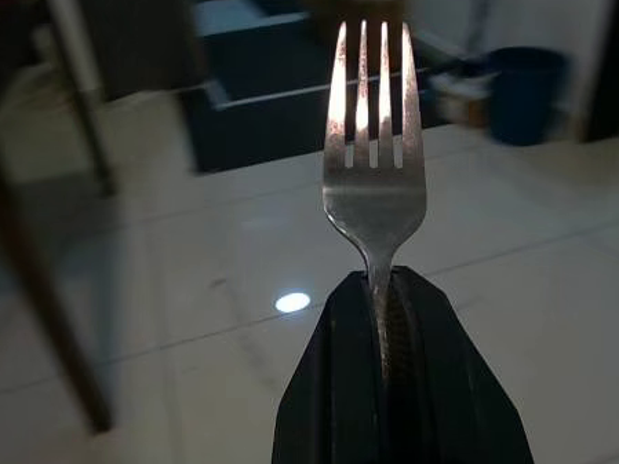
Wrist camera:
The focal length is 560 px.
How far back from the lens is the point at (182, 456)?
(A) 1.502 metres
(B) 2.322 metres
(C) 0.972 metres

(C) 0.972 metres

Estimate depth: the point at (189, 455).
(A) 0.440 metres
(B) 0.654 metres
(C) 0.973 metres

(C) 0.973 metres

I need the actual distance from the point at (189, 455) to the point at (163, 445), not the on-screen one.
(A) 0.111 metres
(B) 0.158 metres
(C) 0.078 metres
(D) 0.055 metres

(D) 0.055 metres

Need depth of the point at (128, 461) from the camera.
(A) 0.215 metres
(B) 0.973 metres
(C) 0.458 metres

(B) 0.973 metres

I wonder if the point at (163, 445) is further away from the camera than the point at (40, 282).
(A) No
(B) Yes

(B) Yes

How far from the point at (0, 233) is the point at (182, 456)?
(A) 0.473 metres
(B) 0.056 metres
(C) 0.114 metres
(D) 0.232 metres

(A) 0.473 metres

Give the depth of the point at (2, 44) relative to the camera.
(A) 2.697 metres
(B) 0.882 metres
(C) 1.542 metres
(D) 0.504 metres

(B) 0.882 metres

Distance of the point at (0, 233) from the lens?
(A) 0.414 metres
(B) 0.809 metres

(B) 0.809 metres

